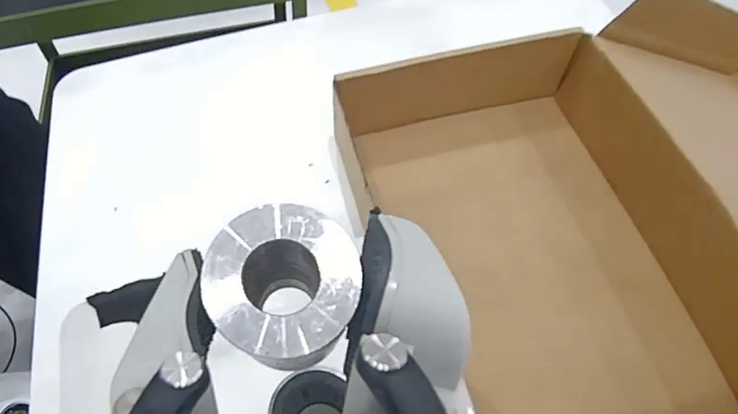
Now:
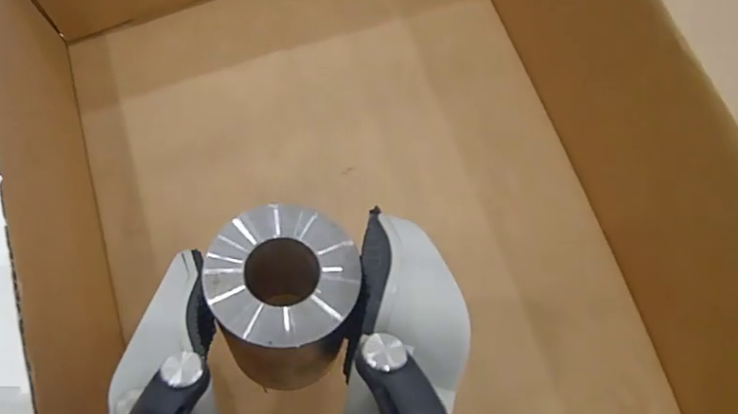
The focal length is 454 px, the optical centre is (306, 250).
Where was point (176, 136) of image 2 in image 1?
[405, 189]
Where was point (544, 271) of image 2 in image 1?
[618, 267]
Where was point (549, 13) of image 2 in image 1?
[610, 136]
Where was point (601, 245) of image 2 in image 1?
[649, 255]
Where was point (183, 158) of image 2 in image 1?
[409, 200]
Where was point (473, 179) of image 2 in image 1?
[573, 218]
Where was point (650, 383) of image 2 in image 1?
[686, 328]
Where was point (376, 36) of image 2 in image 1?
[511, 145]
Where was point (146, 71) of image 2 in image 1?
[385, 156]
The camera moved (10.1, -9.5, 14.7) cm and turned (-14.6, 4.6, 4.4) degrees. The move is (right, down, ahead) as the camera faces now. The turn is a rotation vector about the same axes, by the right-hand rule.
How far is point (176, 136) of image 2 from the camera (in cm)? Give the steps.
Match in image 1: (405, 189)
Lens distortion: small
Corrected for the turn = (405, 189) rotated by (14.6, -4.6, -4.4) degrees = (363, 59)
Disparity in x = 363 - 176 = 187 px
Pixels from centre = 363 - 306 = 57 px
Depth = (focal length * move right - pixels from centre * move ahead) / disparity = (454 * 10.1 - 57 * 14.7) / 187 = (4585.4 - 837.9) / 187 = 3747.5 / 187 = 20.0 cm
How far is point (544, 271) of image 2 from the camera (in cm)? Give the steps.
Match in image 1: (618, 267)
Lens distortion: too large to triangulate
Depth ≈ 17.9 cm
